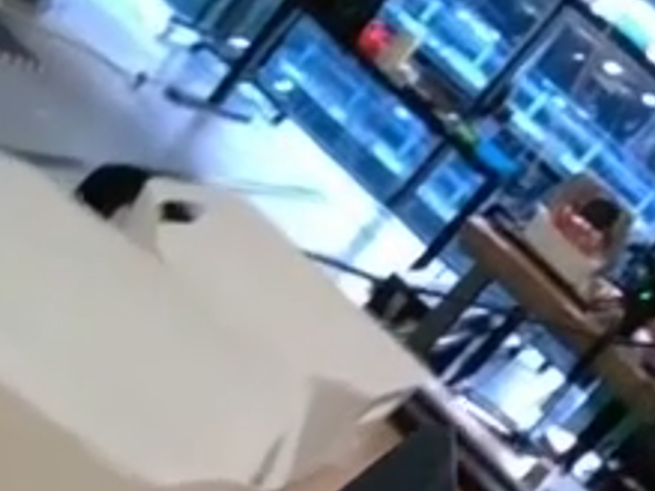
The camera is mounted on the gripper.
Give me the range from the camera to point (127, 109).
4.093 m
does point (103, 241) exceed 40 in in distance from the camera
No
